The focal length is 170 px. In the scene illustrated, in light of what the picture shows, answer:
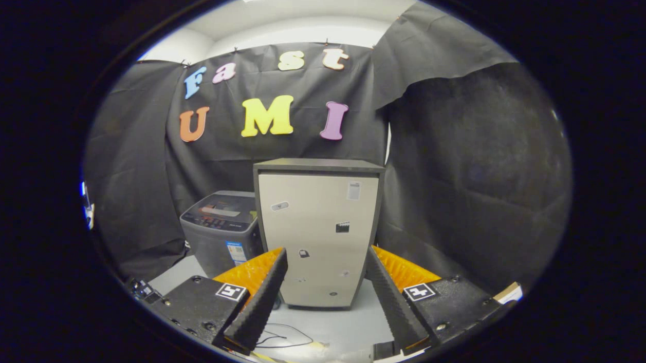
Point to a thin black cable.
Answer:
[284,337]

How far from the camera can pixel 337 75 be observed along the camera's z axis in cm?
93.0

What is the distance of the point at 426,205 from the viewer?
649 millimetres

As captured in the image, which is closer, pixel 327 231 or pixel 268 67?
pixel 327 231

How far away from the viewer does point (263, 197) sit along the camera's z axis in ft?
1.561

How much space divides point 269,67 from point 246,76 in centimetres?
18.8

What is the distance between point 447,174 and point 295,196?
1.824 ft

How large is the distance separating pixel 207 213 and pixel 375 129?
107.1 centimetres

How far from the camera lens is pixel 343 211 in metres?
0.491

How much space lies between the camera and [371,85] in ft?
3.051

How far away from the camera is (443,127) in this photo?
46.6 centimetres

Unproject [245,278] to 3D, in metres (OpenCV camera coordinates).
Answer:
(-0.055, 0.077, 0.086)

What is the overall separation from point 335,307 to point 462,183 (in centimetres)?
91.2

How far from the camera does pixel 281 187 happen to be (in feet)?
1.534

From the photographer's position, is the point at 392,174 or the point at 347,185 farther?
the point at 392,174

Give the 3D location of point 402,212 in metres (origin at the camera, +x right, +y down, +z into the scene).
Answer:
(0.457, 0.203, 0.861)

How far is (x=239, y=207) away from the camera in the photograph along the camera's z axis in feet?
2.177

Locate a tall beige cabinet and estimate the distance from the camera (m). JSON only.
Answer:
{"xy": [317, 234], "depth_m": 0.508}

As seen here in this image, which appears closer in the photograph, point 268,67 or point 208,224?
point 208,224

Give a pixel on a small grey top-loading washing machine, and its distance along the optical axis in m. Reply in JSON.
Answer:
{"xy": [221, 229], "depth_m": 0.480}
